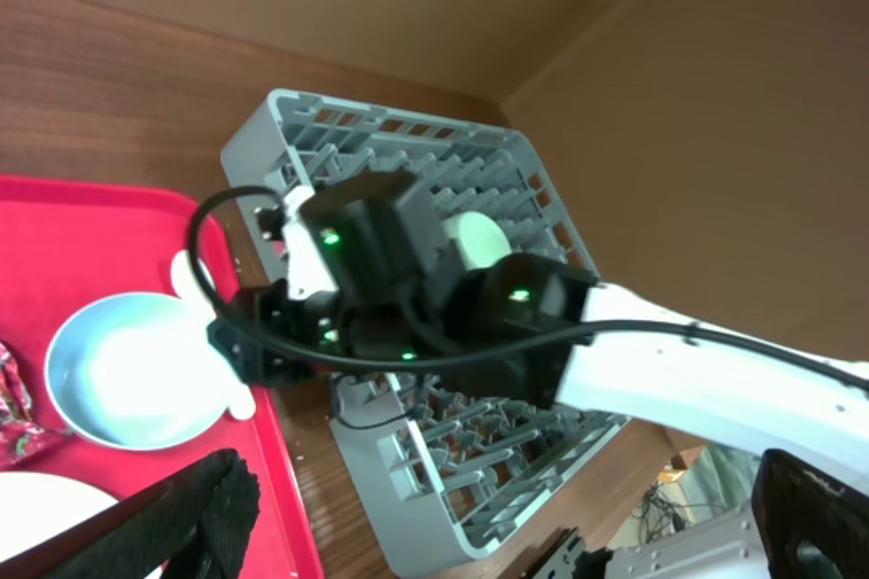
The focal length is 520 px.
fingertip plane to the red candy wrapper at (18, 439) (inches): 7.1
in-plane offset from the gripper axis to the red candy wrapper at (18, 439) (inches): 12.1 left, 6.2 down
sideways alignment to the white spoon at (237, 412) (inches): 8.9 left
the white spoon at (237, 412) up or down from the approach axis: down
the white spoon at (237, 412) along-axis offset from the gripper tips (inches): 10.9
